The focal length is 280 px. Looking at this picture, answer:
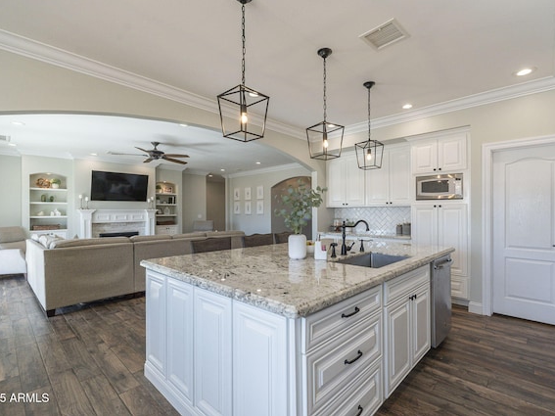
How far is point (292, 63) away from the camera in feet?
8.75

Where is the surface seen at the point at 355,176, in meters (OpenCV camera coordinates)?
(1.44, -0.57, 5.04)

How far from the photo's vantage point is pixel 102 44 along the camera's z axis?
2445 mm

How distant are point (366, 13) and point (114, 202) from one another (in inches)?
314

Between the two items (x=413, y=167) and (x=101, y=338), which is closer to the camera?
(x=101, y=338)

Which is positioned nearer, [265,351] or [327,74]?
[265,351]

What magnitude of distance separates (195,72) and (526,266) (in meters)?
4.29

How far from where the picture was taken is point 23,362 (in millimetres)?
2557

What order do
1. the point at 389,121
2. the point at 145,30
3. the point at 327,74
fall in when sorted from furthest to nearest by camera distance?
the point at 389,121 → the point at 327,74 → the point at 145,30

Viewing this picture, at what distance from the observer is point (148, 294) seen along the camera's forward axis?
7.34ft

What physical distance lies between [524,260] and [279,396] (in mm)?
3498

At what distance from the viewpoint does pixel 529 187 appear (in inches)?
123

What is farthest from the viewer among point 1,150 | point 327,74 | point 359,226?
point 1,150

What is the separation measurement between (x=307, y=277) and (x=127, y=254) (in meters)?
3.51

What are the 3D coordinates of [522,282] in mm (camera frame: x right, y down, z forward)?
(2902, 881, 3166)

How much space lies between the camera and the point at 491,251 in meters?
3.35

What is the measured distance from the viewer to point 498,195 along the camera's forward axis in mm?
3325

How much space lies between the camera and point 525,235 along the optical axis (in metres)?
3.14

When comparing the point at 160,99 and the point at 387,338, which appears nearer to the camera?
the point at 387,338

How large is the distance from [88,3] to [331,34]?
5.68ft

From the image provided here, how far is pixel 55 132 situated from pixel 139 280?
10.8 ft

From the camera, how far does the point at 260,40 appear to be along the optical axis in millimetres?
2327

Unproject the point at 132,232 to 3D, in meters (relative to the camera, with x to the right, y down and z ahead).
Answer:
(-4.11, 0.70, 8.23)
